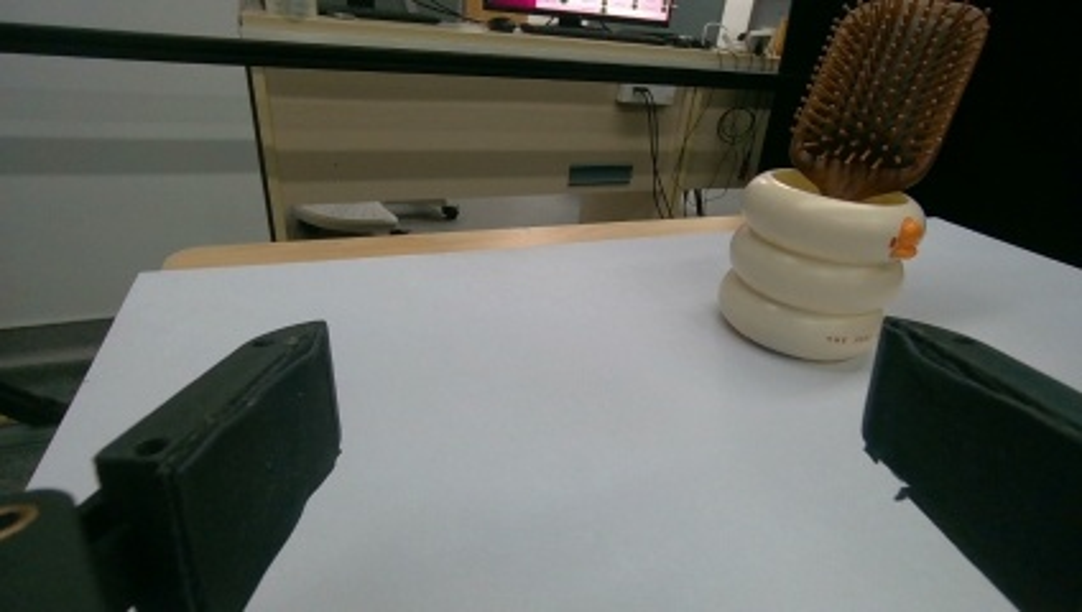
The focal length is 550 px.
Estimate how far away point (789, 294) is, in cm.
31.9
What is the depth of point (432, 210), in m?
2.212
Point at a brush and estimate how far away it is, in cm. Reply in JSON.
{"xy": [904, 47], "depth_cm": 30.9}
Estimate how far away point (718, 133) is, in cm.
170.9
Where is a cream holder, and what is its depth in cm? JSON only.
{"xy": [820, 248], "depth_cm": 30.2}
